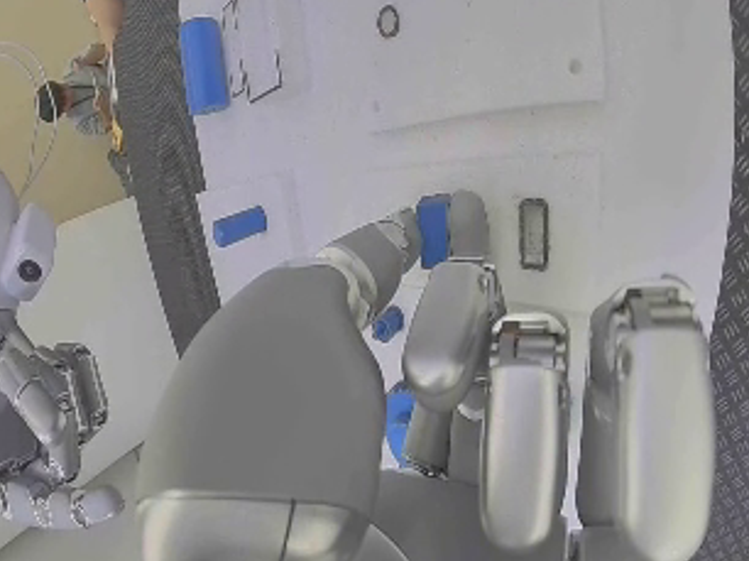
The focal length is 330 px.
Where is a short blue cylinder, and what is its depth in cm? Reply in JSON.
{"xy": [201, 42], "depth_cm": 19.6}
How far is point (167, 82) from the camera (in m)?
0.299
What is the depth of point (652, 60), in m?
0.081
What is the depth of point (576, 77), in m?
0.097
